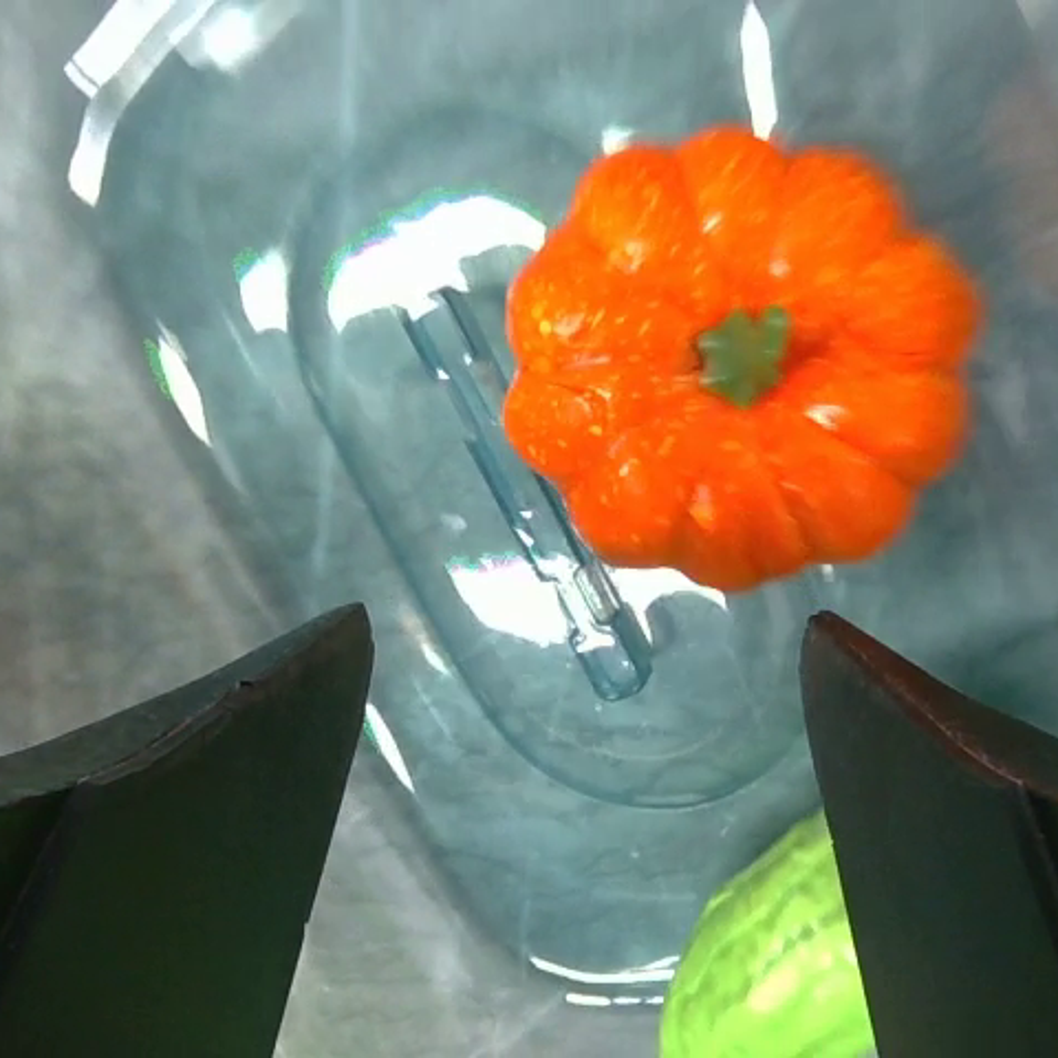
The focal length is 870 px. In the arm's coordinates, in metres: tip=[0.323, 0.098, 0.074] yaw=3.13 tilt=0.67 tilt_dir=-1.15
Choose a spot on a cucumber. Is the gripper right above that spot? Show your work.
Cucumber: at (765, 986)
Spot straight below the gripper: (670, 535)
Gap right in the picture ≈ 0.033 m
Gap up in the picture ≈ -0.084 m
Picture right, in the arm's axes = (cos(yaw), sin(yaw)) = (cos(3.13), sin(3.13)) = (-1.000, 0.012)
Picture up, in the arm's axes = (-sin(yaw), cos(yaw)) = (-0.012, -1.000)
Move = gap right · picture right + gap up · picture up = 0.033 · (-1.000, 0.012) + (-0.084) · (-0.012, -1.000) = (-0.032, 0.084) m
New position = tip + move = (0.323, 0.098) + (-0.032, 0.084) = (0.291, 0.182) m
Length of the move = √((-0.032)² + 0.084²) = 0.090 m
Lined up (within 0.02 m)? 0.090 ≥ 0.02, so no
